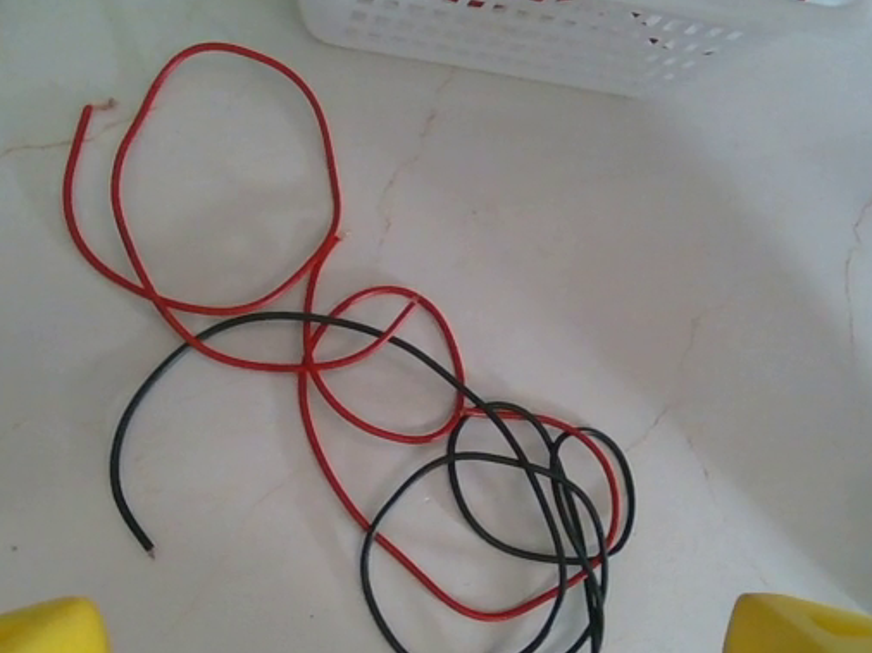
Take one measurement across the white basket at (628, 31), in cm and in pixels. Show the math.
True span ~ 19.5 cm
Edge pixels: (312, 31), (784, 31)
Span in pixels = 784 - 312 = 472 px
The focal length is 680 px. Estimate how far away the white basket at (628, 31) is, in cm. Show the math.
Distance from the camera = focal length * true span / span in pixels = 680 * 19.5 / 472 = 28.1 cm
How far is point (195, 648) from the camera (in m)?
0.24
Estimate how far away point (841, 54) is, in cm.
42.8
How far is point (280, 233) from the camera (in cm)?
28.5
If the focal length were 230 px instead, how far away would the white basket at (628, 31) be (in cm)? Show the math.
Distance from the camera = focal length * true span / span in pixels = 230 * 19.5 / 472 = 9.5 cm
